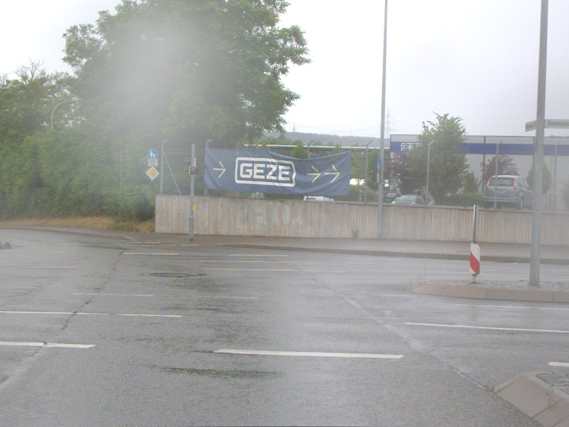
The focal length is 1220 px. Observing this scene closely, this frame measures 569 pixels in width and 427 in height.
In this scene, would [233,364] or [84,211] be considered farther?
[84,211]

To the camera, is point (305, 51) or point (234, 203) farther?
point (305, 51)

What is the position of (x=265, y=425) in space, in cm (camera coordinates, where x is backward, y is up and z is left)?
(-803, -139, 12)

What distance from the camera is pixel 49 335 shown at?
523 inches

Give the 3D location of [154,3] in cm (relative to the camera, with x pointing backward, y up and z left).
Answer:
(-5825, 1000, 624)

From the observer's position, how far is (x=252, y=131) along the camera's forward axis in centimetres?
5058

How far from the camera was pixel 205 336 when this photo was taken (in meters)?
13.2

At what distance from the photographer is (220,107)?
48351 millimetres

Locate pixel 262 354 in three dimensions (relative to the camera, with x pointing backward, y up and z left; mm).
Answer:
(-11763, -1353, 207)

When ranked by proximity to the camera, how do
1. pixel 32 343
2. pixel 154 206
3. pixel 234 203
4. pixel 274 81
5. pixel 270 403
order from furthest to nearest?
pixel 154 206
pixel 274 81
pixel 234 203
pixel 32 343
pixel 270 403

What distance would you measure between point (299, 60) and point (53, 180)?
32545 millimetres

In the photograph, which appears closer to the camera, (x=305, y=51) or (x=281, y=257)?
(x=281, y=257)

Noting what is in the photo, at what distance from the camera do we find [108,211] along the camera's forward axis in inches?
2522

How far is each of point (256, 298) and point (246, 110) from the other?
32808 millimetres

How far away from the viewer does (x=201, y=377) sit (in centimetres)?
1023

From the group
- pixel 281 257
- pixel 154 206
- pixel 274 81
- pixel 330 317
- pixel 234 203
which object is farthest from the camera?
pixel 154 206

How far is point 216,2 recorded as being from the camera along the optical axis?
4853 cm

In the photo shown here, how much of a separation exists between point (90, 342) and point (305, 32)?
128ft

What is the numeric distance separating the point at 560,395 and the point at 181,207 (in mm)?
38611

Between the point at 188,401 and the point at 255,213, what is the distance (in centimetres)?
3492

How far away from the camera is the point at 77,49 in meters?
58.1

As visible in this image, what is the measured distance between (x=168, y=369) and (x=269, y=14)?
1623 inches

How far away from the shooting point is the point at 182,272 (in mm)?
24244
